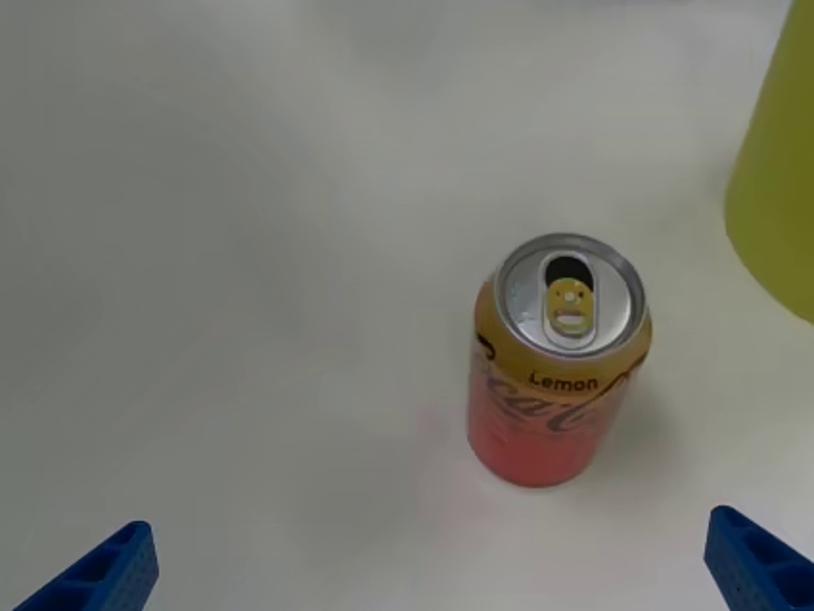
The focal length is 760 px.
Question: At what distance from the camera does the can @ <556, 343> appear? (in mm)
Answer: 260 mm

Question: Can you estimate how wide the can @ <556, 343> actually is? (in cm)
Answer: 5.9 cm

